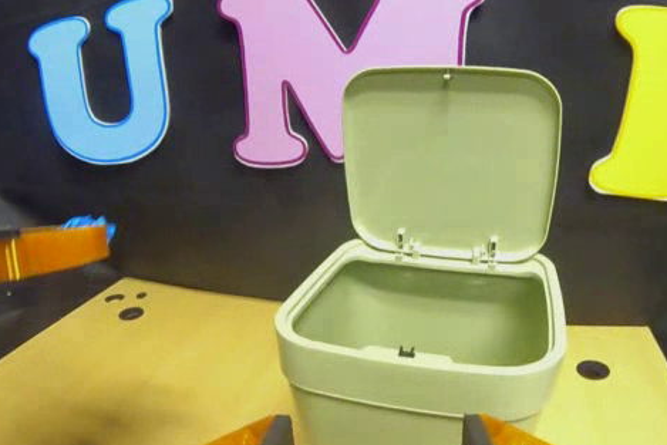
(1) Is the width of the pale bin lid larger than 280 mm?
A: Yes
B: No
Solution: B: No
(2) Which horizontal direction must the pale bin lid itself travel to be centred in the picture?
A: left
B: right
Solution: A: left
(3) How must the pale bin lid @ 452,128 translate in the camera frame (left/right, up/down, forward/back) to arrive where the pale green plastic desktop bin @ 420,324 is?
A: left 18 mm, then down 216 mm, then forward 116 mm
B: left 18 mm, then up 216 mm, then forward 116 mm
Solution: A: left 18 mm, then down 216 mm, then forward 116 mm
